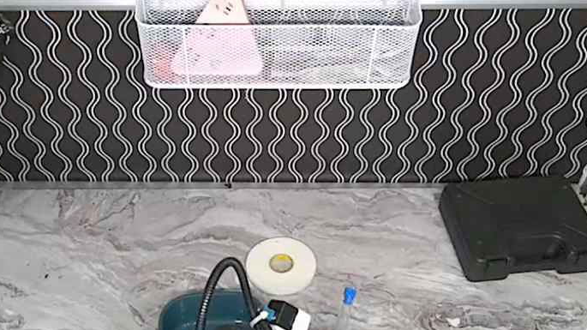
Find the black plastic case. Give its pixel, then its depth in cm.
(500, 226), 111.0 cm
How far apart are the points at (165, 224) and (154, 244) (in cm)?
5.2
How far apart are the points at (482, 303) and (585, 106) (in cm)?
40.6
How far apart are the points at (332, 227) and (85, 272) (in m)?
0.451
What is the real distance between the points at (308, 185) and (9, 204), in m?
0.574
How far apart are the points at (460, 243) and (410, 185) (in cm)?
20.5
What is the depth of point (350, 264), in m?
1.114
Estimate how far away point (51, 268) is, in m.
1.111
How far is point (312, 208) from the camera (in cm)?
119.4
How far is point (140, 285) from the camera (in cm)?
109.2
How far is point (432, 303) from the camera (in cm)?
107.0
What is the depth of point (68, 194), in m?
1.227
